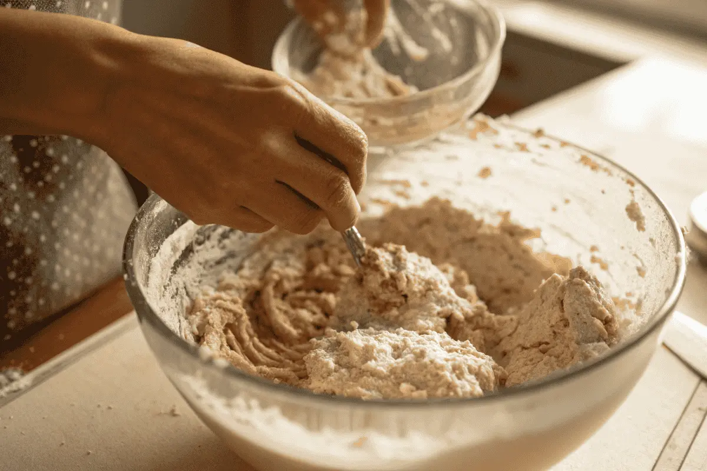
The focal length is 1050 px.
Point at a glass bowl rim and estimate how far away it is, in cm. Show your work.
Location: (416, 403)
Edge pixels: (140, 322), (674, 305)
Size in pixels = √((674 − 140)² + (322 − 305)²) = 534 px
True size ≈ 28.0 cm
Depth = focal length × true size ÷ size in pixels = 1050 × 28.0 ÷ 534 = 55.1 cm
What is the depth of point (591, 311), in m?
0.62
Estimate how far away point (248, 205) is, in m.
0.60
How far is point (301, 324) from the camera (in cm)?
71.3
